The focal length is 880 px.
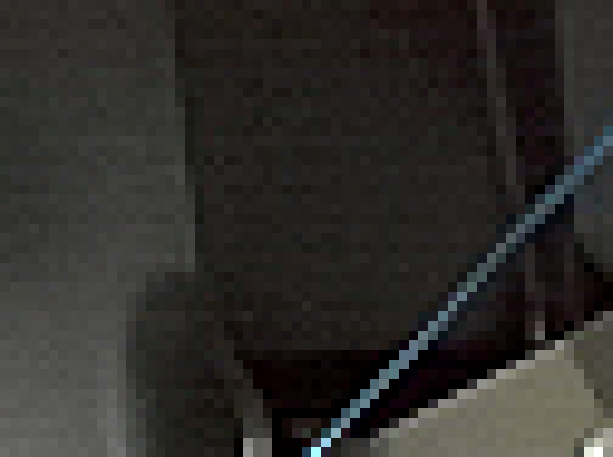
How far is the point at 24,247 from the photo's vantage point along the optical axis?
312 millimetres

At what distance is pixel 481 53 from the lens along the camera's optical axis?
1.551ft

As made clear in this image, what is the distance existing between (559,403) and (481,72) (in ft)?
0.84

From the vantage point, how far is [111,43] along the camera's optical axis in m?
0.34

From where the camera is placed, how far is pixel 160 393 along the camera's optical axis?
0.32 meters

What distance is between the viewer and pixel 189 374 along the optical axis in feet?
1.08

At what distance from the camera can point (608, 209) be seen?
1.506 feet

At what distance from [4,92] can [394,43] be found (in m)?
0.20

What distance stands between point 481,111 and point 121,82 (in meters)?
0.20

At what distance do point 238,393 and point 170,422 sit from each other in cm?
4.0

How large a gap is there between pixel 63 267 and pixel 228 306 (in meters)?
0.09

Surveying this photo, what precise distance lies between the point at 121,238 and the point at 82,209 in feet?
0.06

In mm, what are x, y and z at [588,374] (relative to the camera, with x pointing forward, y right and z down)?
(247, 74, 40)

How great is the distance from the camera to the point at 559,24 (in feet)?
1.49

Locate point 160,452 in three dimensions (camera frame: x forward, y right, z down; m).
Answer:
(0.320, -0.054, 0.083)

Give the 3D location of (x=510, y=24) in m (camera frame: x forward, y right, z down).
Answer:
(0.468, 0.097, -0.099)

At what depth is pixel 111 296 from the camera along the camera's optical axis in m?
0.32

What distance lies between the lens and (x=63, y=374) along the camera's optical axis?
310mm
